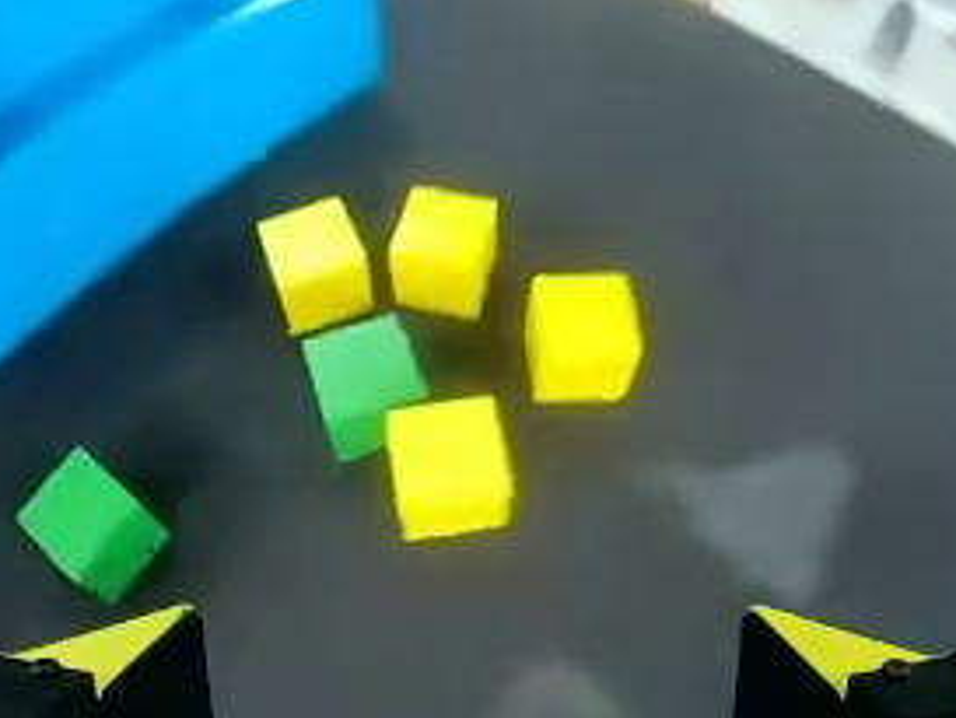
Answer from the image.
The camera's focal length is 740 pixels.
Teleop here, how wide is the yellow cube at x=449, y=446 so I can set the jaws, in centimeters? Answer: 3.0 centimeters.
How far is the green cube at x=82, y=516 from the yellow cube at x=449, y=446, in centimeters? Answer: 10.5 centimeters.
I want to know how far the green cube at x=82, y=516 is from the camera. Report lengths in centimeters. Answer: 17.8 centimeters.
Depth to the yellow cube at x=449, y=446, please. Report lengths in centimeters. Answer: 19.6 centimeters.
